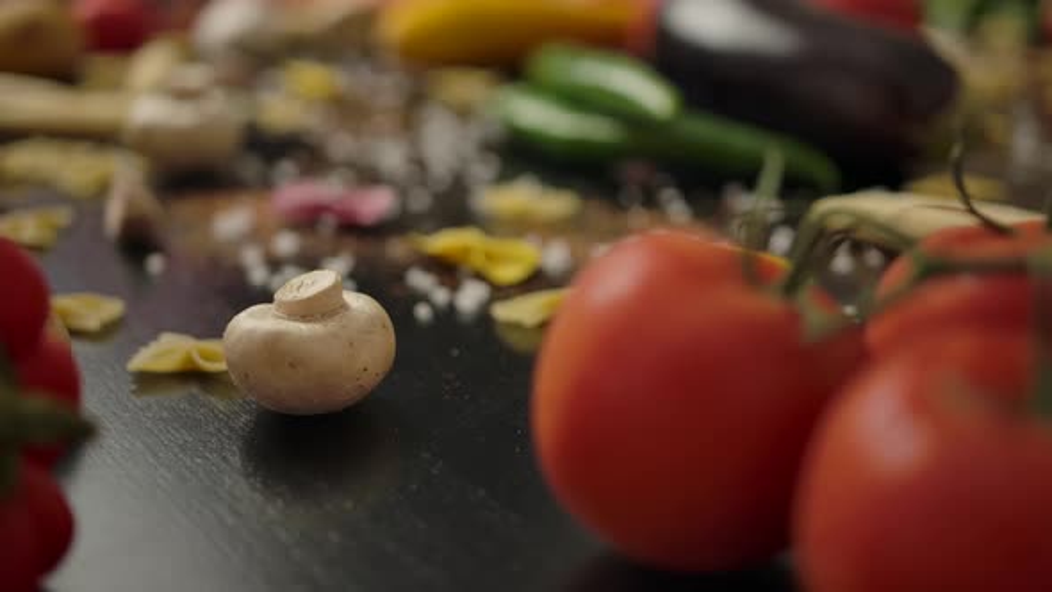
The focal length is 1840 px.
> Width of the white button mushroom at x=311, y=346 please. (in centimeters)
3.9cm
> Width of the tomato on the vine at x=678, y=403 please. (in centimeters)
6.4cm
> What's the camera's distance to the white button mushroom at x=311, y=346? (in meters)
0.423m
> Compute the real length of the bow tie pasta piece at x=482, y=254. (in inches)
1.5in
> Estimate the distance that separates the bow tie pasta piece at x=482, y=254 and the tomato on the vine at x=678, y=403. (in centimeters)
19.7cm
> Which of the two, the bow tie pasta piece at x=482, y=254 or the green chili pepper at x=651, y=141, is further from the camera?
The green chili pepper
